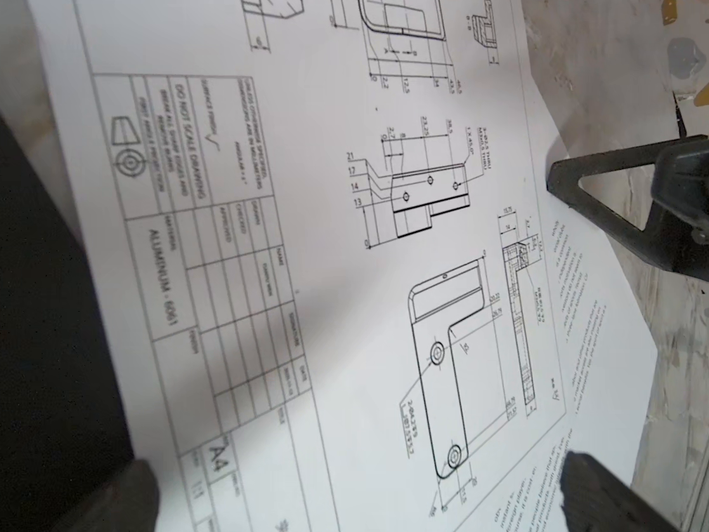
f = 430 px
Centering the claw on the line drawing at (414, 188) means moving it 0.9 inches right and 1.3 inches up.
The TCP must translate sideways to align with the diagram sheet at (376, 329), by 0.3 inches right.
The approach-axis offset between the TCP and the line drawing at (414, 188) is 3.5 inches.
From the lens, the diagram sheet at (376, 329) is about 5.7 inches away.
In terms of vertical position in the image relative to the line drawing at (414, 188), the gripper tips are further down.
